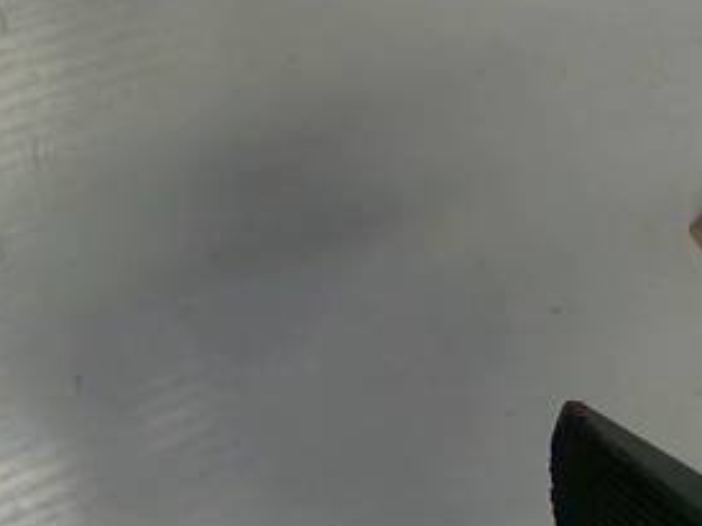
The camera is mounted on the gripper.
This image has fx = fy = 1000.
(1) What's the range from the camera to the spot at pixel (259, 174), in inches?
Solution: approximately 11.0 in
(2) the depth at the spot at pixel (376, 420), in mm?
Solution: approximately 296 mm
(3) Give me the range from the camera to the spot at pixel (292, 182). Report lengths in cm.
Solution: approximately 28.1 cm
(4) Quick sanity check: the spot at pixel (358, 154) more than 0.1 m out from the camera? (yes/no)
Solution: yes
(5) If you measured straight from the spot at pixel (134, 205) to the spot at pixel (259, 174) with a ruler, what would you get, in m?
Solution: approximately 0.036 m
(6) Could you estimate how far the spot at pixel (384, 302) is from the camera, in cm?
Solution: approximately 29.2 cm
